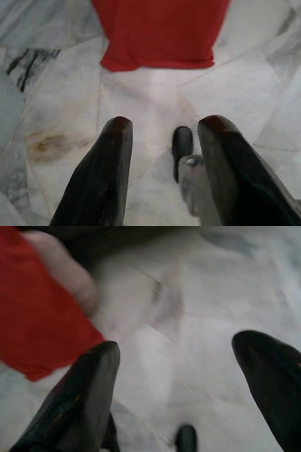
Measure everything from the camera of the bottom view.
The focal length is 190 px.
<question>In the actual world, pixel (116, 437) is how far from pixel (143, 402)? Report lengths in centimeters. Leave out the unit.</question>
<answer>15</answer>
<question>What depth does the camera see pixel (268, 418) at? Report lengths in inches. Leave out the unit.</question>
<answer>3</answer>
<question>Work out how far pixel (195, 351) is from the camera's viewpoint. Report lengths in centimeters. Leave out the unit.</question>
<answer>66</answer>
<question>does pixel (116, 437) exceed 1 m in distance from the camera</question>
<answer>no</answer>
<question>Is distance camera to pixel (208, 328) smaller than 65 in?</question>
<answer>yes</answer>
